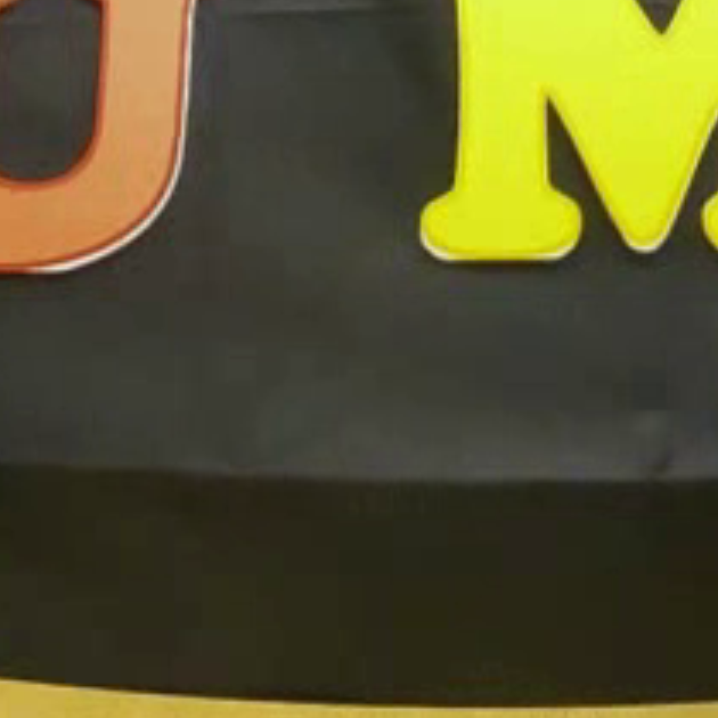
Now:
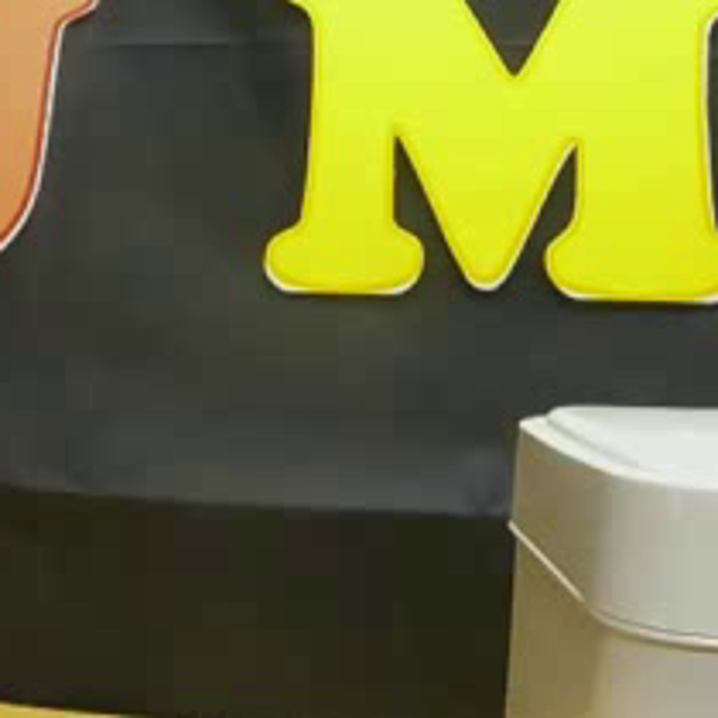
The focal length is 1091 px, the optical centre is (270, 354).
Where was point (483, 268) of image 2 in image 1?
[642, 229]
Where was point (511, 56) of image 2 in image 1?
[656, 13]
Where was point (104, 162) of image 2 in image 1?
[247, 133]
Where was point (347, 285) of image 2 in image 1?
[505, 251]
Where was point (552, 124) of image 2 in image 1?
[703, 81]
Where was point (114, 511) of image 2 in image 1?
[280, 493]
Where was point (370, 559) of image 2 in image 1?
[548, 530]
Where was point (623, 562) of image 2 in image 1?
out of view
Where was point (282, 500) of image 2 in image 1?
[452, 477]
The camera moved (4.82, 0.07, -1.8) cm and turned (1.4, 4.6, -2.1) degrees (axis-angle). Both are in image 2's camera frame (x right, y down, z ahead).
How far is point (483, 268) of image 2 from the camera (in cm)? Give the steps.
Same point in image 1: (642, 229)
Lens distortion: too large to triangulate
Depth by eye ≈ 71.3 cm
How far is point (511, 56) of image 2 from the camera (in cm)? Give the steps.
Same point in image 1: (656, 13)
Lens distortion: too large to triangulate
Depth by eye ≈ 72.2 cm
